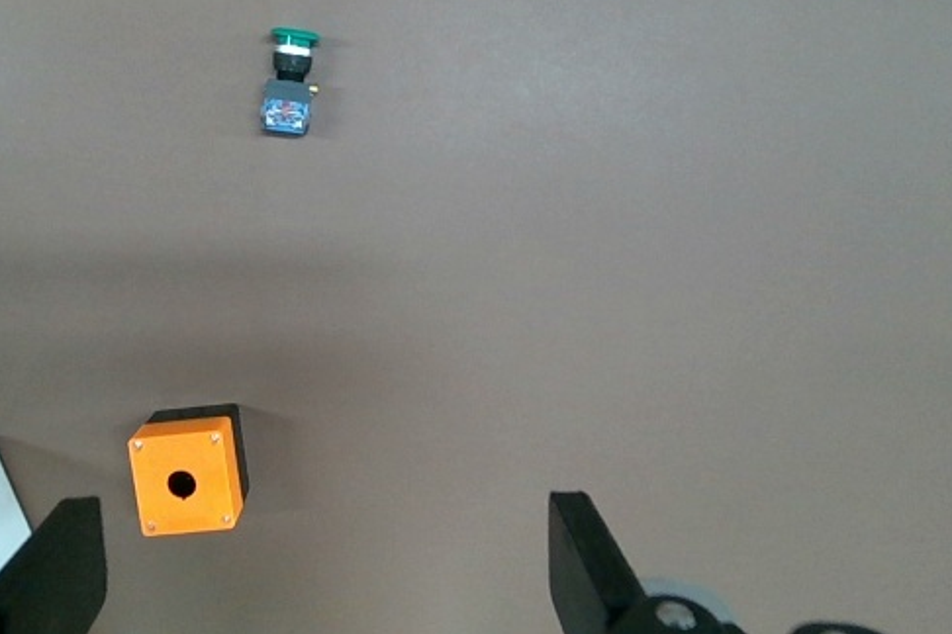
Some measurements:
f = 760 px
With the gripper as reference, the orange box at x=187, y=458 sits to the left.
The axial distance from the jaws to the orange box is 39.0 centimeters.
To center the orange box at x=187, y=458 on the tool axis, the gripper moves 12.8 centimeters left and 15.7 centimeters down.
